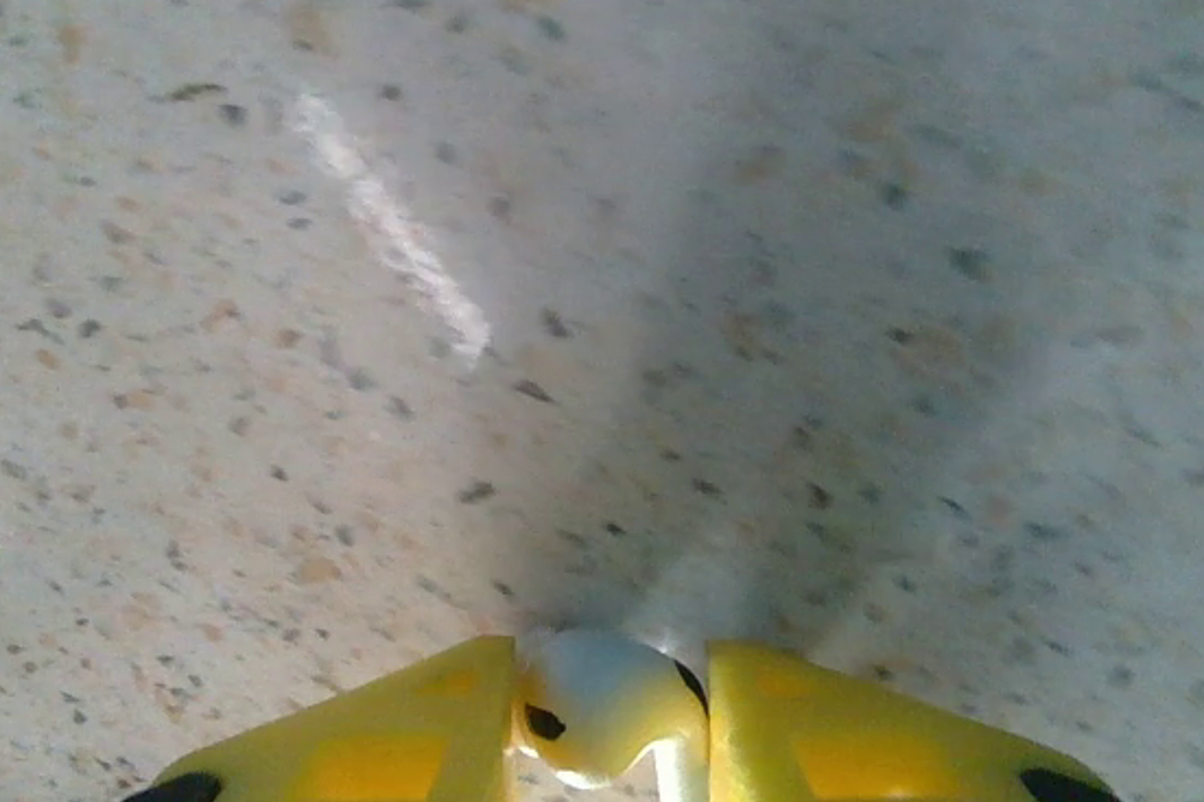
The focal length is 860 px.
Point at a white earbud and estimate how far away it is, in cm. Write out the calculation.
Position in the image: (595, 704)
Opposite edges: (586, 788), (654, 650)
Span in the image = √((654 − 586)² + (788 − 650)²) = 154 px
Real span ≈ 1.6 cm
Depth = focal length × real span / span in the image = 860 × 1.6 / 154 = 8.9 cm
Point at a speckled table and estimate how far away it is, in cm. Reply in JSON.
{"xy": [558, 160], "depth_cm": 7.6}
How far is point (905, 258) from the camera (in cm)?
7.4
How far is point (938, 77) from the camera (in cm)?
6.8
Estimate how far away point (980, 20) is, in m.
0.07
